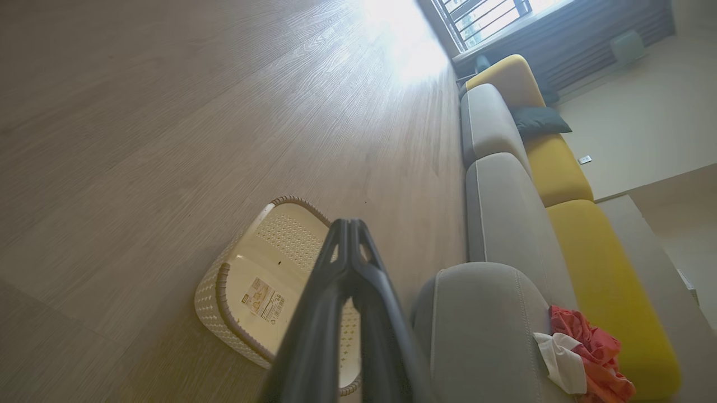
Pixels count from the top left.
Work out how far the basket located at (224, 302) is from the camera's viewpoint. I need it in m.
Close to 0.331 metres.
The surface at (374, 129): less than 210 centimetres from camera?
Yes
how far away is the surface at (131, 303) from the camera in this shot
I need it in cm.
About 37.4 centimetres from the camera.
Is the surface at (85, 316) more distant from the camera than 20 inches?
No
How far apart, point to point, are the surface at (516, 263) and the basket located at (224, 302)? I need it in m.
1.186 metres or so.
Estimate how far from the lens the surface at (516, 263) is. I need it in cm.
Looks like 114.8 centimetres.
